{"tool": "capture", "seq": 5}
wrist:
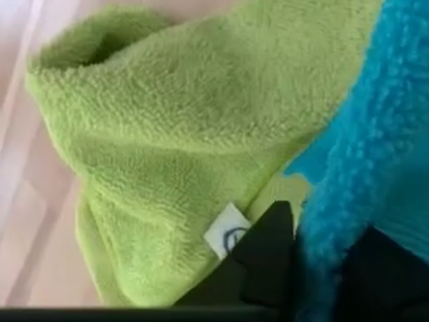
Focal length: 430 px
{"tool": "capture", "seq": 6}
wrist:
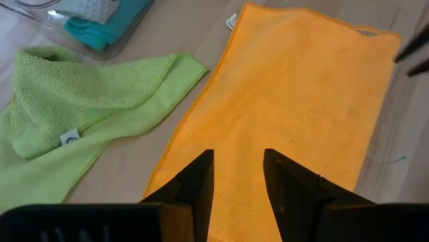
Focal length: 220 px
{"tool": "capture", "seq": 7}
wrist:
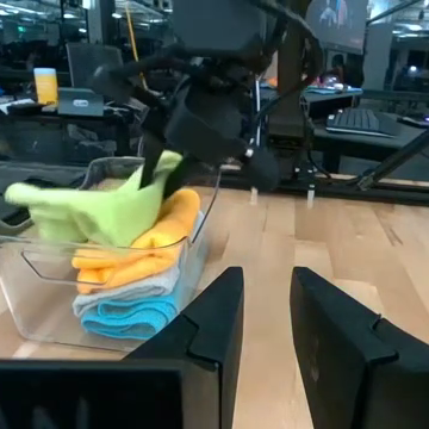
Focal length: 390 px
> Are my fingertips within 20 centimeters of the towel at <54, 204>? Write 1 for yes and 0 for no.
0
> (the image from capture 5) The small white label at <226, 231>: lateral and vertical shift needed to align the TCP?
You'd go 2.4 centimeters to the left and 3.9 centimeters down.
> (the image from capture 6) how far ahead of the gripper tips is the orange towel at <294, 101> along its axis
The orange towel at <294, 101> is 16.0 centimeters ahead.
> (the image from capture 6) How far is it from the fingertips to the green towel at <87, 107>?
My estimate: 22.0 centimeters.
